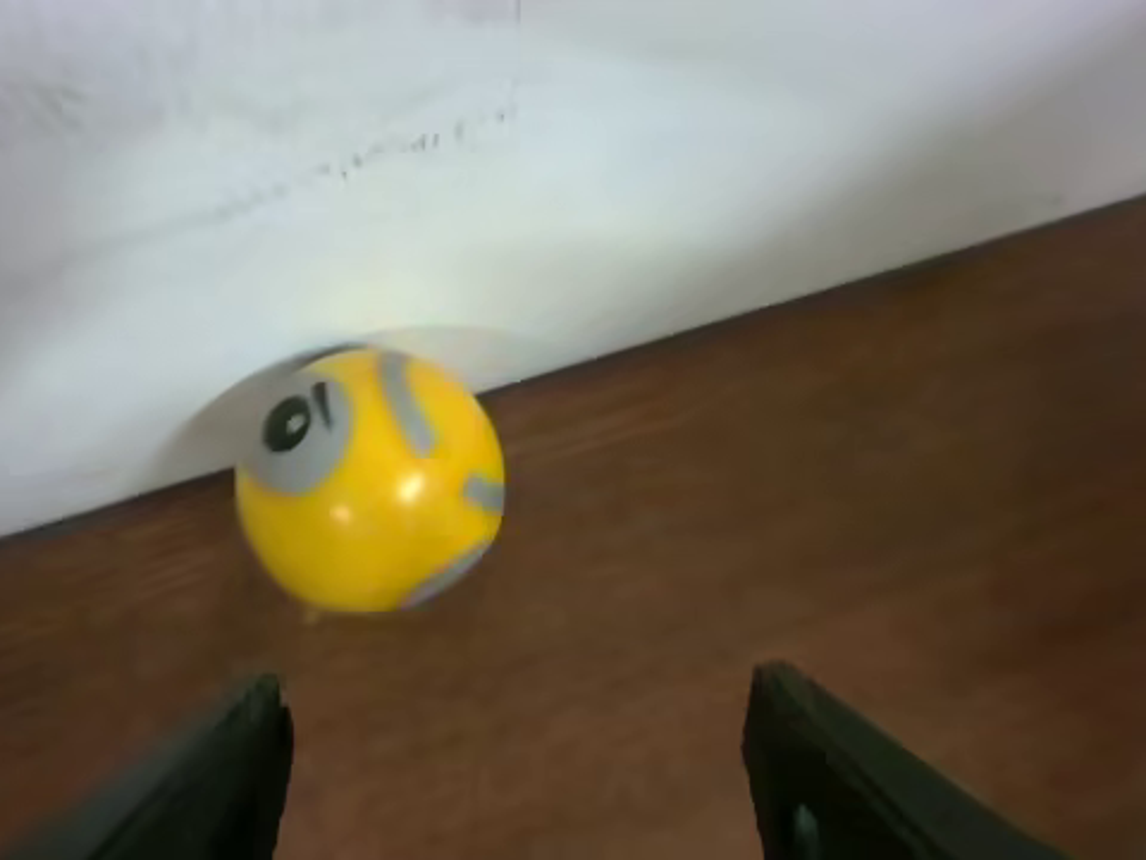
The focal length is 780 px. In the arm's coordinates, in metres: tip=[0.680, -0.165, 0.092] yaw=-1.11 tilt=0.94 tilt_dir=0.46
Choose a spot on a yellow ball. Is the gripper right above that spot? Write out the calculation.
Yellow ball: pixel (368, 476)
Spot straight below the gripper: (518, 768)
Offset right in the image ≈ -0.030 m
Offset up in the image ≈ 0.048 m
Image right, in the arm's axes = (cos(yaw), sin(yaw)) = (cos(-1.11), sin(-1.11)) = (0.445, -0.896)
Image up, in the arm's axes = (-sin(yaw), cos(yaw)) = (0.896, 0.445)
Move = offset right * image right + offset up * image up = -0.030 * (0.445, -0.896) + 0.048 * (0.896, 0.445) = (0.030, 0.048) m
New position = tip + move = (0.680, -0.165) + (0.030, 0.048) = (0.710, -0.117) m
Distance to move = sqrt(0.030^2 + 0.048^2) = 0.057 m
Lined up (within 0.02 m)? 0.057 >= 0.02, so no
